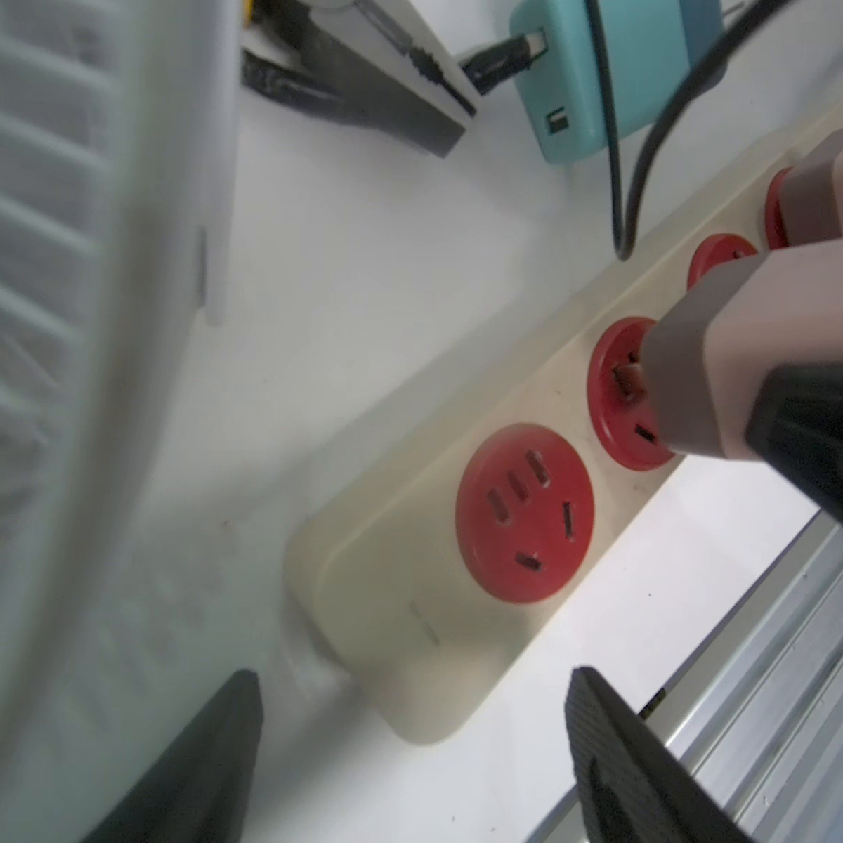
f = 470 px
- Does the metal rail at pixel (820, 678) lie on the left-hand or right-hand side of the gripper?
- I'd say right.
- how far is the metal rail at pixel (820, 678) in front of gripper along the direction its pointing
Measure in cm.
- Looks like 6.9 centimeters.
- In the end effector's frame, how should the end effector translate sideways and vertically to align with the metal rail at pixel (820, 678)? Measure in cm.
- Move the gripper 17.3 centimeters to the right and 9.4 centimeters down.
